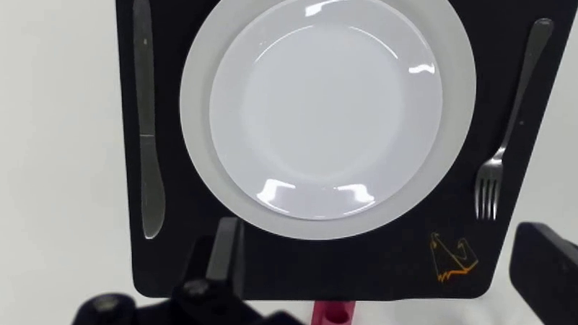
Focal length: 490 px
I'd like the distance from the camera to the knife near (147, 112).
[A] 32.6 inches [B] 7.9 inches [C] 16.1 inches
[C]
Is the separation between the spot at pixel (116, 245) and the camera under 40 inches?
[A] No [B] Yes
[B]
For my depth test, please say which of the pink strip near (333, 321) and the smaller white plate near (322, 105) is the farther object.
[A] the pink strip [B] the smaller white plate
[A]
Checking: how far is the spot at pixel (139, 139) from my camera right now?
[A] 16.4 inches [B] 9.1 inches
[A]
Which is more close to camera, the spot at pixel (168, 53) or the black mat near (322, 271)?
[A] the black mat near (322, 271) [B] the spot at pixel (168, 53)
[B]
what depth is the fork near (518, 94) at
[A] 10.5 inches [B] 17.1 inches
[B]
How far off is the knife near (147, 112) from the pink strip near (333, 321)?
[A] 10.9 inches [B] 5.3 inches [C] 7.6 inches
[A]
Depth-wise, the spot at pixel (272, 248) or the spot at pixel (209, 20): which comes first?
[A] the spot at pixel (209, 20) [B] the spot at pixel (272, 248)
[A]
